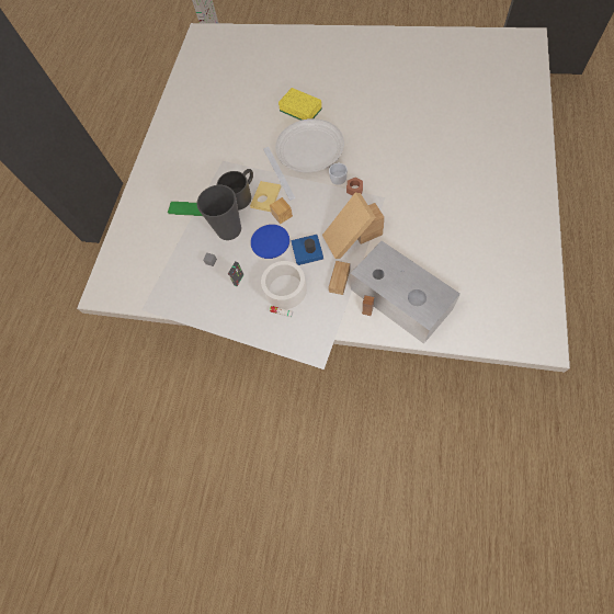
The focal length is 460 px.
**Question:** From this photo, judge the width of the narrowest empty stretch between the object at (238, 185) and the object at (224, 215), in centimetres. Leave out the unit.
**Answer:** 1.7

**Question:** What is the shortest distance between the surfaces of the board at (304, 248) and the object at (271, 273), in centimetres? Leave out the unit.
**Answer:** 1.8

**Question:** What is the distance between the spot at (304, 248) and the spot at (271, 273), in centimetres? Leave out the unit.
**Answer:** 10.1

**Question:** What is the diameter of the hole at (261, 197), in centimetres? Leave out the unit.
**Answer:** 2.7

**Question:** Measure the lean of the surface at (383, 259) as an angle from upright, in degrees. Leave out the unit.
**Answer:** 90

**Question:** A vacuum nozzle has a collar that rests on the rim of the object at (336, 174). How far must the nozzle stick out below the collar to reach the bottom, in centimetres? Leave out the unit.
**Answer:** 2.7

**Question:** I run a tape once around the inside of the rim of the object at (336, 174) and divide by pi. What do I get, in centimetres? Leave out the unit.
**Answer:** 4.1

